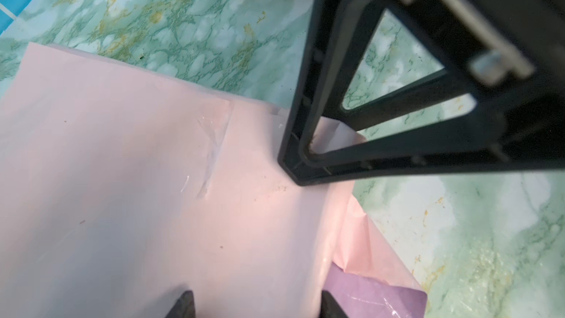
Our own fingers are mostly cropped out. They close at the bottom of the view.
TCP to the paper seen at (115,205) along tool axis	2.9 cm
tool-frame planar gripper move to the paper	left: 6.1 cm, up: 2.3 cm
